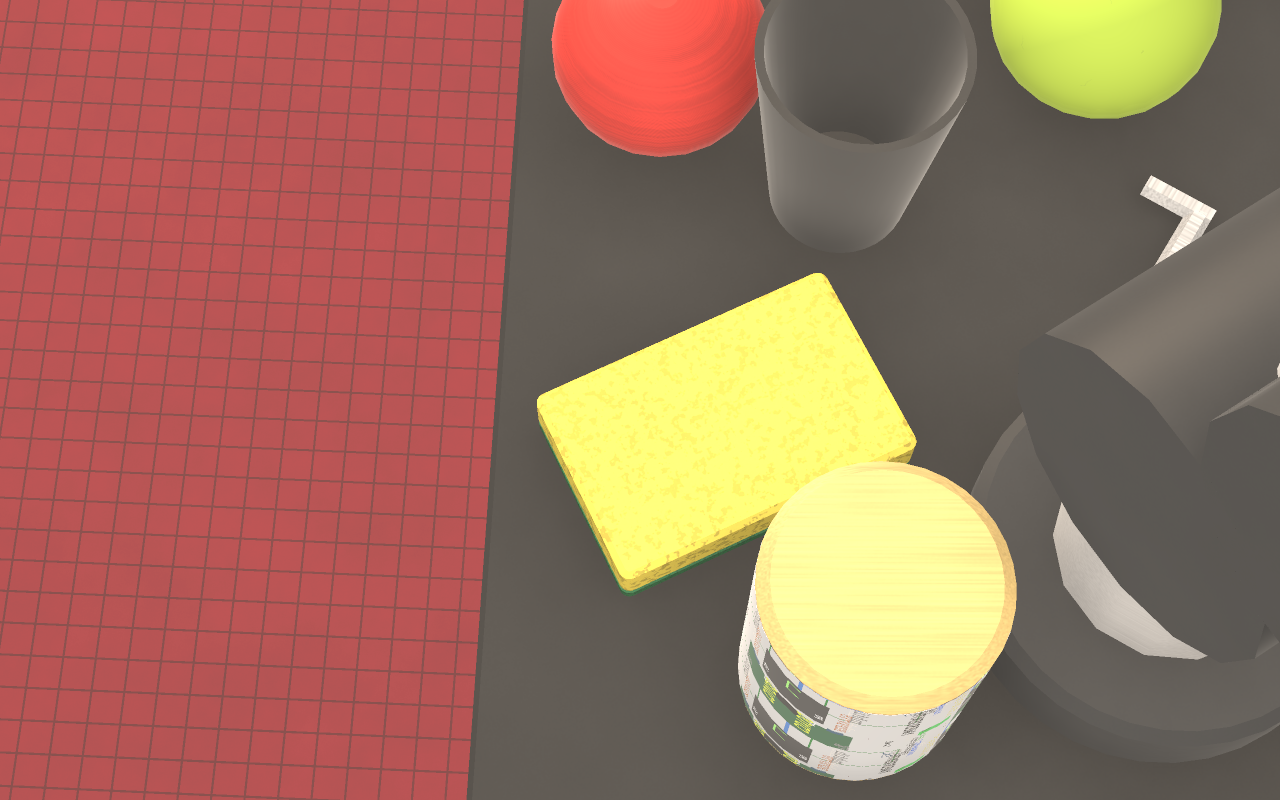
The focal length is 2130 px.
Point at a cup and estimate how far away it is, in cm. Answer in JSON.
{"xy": [857, 99], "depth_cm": 74.6}
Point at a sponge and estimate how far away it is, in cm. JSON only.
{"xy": [719, 430], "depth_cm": 70.3}
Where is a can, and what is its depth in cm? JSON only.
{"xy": [872, 618], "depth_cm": 59.3}
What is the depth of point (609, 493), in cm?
69.6
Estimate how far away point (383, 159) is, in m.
1.466
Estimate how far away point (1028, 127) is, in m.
0.770
